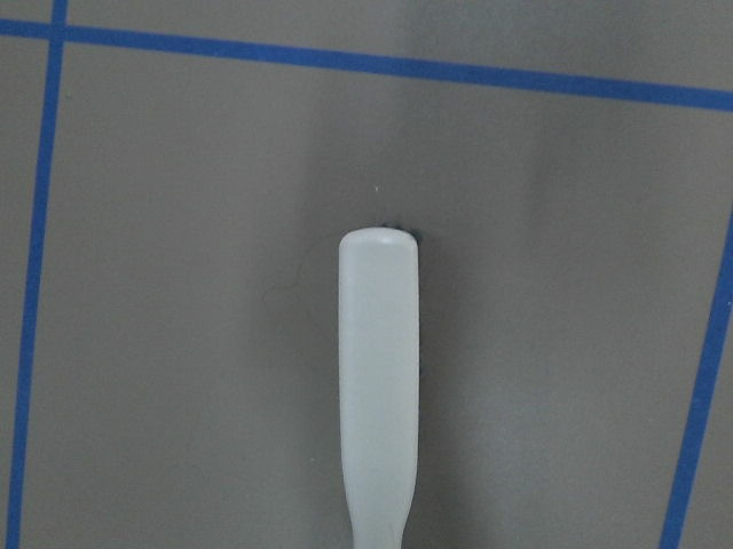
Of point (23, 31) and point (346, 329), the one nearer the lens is point (346, 329).
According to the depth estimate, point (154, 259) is 318 millimeters from the camera.
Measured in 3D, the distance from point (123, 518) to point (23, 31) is 308 millimeters.
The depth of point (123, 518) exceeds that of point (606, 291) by 57 millimeters.
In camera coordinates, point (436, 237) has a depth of 292 millimeters.
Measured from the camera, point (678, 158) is 270 millimeters away.
